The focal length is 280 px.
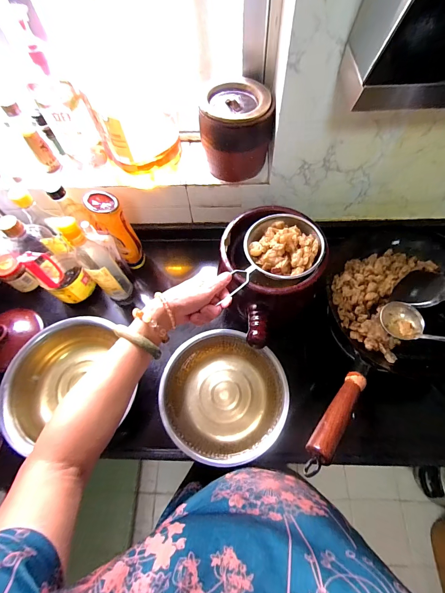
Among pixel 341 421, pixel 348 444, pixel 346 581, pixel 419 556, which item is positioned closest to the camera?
pixel 346 581

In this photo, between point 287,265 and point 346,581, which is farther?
point 287,265

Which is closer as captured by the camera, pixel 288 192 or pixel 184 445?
pixel 184 445

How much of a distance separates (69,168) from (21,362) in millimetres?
459

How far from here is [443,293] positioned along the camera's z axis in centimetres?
53.6

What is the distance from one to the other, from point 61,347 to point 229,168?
54.1cm

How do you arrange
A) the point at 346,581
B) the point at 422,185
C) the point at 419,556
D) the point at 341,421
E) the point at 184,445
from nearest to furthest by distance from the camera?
the point at 346,581
the point at 341,421
the point at 184,445
the point at 422,185
the point at 419,556

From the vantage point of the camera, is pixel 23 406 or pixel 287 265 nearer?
pixel 287 265

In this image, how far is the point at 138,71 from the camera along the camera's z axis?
1.894 ft

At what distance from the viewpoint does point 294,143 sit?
0.534 metres

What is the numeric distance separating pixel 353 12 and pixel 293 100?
0.119 metres

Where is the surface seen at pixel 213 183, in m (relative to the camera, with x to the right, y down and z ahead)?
(-0.020, -0.256, 0.630)

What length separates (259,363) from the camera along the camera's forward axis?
23.41 inches

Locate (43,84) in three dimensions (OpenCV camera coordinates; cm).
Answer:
(-32.4, -38.5, 50.5)

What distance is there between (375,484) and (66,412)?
1.507 m

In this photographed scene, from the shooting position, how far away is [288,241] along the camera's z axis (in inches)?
19.15

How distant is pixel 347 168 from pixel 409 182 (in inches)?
6.49

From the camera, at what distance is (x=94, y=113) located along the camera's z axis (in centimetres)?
49.6

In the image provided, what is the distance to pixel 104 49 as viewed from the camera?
536 mm

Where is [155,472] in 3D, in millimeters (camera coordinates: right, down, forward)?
(-323, 844, 1338)

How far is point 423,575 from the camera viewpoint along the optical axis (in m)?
1.160

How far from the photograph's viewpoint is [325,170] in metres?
0.599

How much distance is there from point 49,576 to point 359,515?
150.1cm
